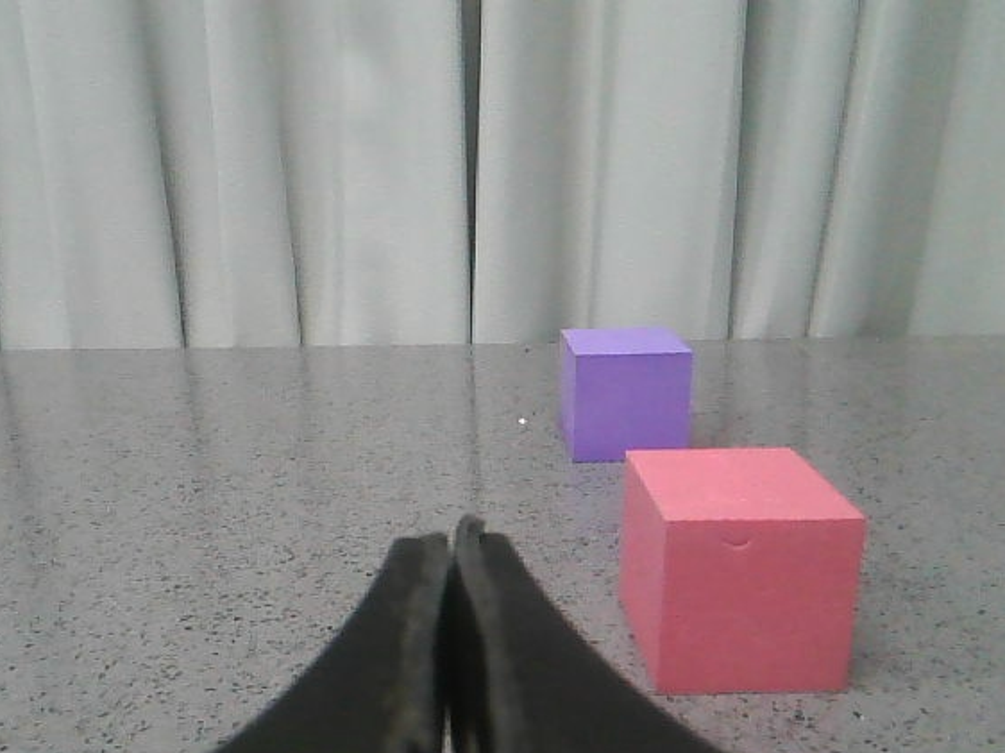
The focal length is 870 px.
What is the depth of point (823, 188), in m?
0.698
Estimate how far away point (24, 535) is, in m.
0.402
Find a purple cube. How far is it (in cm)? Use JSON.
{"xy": [628, 376], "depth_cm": 45.5}
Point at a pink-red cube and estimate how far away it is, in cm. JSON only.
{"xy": [743, 544], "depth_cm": 26.3}
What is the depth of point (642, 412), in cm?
46.1
